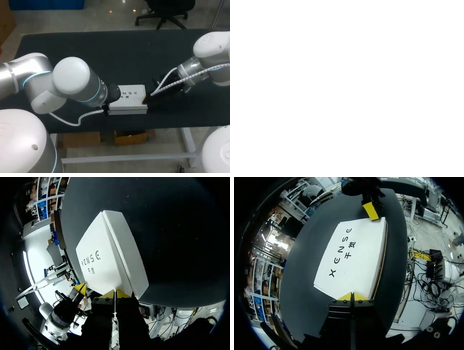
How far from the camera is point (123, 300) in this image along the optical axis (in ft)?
0.245

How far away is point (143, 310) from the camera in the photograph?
0.821 meters

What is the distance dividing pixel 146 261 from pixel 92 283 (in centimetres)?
13.6

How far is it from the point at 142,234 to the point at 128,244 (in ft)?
0.091

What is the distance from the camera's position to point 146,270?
119 millimetres

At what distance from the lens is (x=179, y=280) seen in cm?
8.0

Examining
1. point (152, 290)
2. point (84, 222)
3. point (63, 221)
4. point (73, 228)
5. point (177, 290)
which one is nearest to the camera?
point (177, 290)

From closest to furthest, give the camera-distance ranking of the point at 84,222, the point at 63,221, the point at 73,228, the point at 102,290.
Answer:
the point at 102,290
the point at 84,222
the point at 73,228
the point at 63,221

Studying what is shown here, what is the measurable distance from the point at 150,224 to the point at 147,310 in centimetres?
103.3

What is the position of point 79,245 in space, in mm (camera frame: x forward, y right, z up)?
(185, -101, 49)

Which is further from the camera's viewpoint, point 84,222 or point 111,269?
point 84,222

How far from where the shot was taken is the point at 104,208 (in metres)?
0.127

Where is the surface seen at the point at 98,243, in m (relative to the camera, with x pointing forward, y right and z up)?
(0.106, -0.025, 0.029)

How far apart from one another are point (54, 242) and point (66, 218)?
108.16 inches

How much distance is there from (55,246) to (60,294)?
2979 mm

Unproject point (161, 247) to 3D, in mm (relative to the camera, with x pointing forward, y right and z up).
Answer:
(86, 61, 22)

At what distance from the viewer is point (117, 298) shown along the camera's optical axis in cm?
8.0

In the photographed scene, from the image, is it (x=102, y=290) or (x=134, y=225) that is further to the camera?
(x=102, y=290)

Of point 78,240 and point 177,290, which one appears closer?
point 177,290

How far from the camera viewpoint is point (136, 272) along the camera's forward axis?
101 mm

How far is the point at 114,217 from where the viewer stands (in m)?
0.088

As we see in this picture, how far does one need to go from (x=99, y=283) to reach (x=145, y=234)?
121 millimetres

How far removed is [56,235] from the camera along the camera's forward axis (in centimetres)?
152.7
